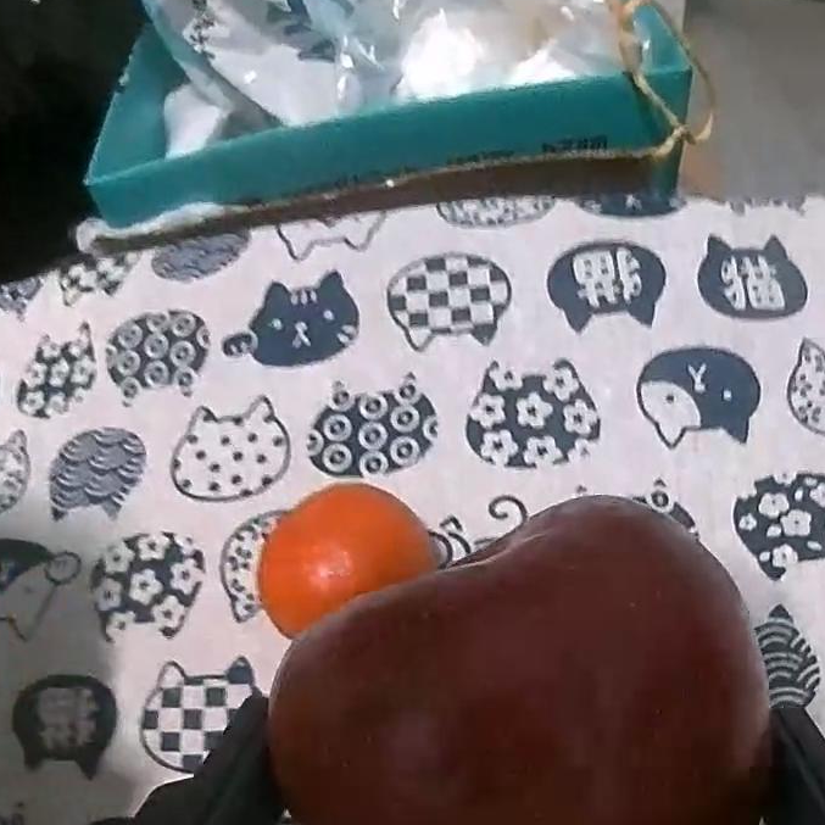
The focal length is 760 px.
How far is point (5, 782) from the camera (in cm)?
18.1
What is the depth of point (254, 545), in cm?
22.0
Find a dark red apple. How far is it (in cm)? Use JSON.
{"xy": [524, 747], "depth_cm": 8.2}
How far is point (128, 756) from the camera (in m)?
0.19
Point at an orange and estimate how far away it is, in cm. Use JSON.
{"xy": [347, 544], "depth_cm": 17.9}
